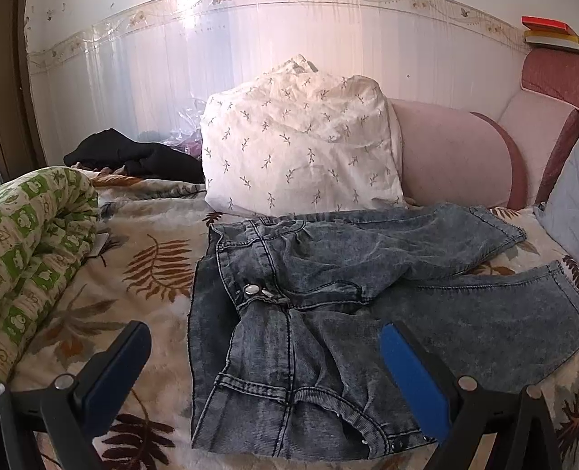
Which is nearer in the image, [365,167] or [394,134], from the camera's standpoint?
[365,167]

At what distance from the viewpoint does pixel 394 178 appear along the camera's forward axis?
46.8 cm

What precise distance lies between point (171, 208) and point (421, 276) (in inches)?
17.25

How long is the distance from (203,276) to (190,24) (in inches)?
30.43

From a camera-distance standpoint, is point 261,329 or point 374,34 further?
point 374,34

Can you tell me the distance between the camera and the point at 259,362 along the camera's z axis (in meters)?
0.21

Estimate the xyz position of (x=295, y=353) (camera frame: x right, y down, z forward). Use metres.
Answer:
(0.006, 0.100, 0.221)

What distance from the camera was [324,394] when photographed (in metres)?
0.19

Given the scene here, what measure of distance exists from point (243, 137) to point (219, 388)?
415 mm

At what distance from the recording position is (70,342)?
22.6 centimetres

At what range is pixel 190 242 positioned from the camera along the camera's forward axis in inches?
16.57

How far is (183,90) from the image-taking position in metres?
0.73

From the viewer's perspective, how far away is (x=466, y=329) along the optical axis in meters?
0.27

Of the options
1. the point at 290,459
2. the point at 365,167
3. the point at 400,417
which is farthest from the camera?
the point at 365,167

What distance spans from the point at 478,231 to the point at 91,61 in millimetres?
1204

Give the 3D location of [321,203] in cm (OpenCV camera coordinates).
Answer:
(5.4, -5.3, 46.7)

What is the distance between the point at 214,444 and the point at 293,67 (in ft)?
2.33

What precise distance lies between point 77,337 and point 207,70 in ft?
2.54

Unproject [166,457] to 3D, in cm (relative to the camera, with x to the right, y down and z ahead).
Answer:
(-9.4, 17.9, 15.2)

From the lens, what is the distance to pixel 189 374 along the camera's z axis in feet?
0.75

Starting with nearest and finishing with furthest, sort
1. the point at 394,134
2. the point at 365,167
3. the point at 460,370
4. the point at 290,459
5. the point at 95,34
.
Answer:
the point at 290,459
the point at 460,370
the point at 365,167
the point at 394,134
the point at 95,34

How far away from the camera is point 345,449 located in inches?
6.02

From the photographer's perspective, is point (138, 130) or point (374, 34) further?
point (138, 130)
